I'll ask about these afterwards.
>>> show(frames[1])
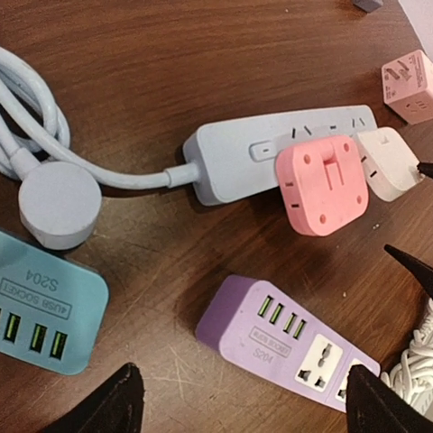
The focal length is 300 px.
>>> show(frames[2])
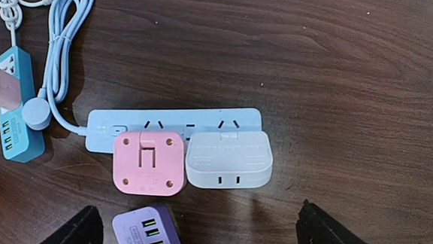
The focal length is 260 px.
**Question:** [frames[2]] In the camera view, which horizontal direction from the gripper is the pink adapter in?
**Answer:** Left

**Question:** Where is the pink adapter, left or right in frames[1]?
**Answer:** Right

